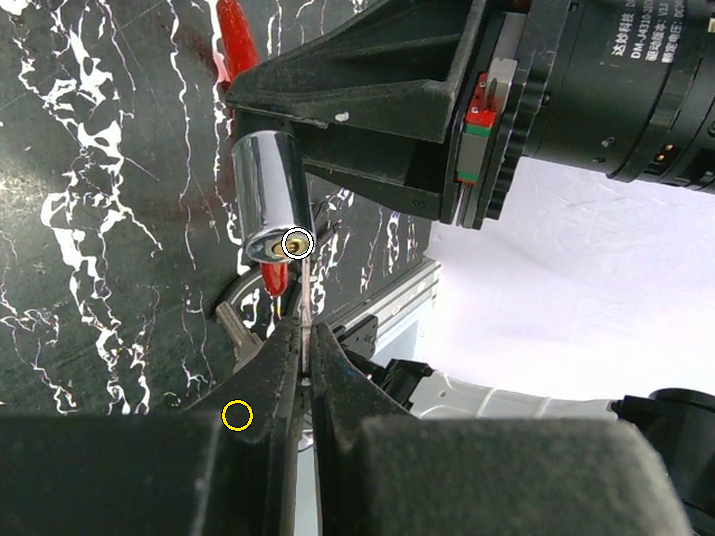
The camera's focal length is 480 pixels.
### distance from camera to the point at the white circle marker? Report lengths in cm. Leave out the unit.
15.6

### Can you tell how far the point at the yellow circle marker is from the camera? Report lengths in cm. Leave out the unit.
7.6

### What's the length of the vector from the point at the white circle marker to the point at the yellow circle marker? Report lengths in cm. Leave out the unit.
8.6

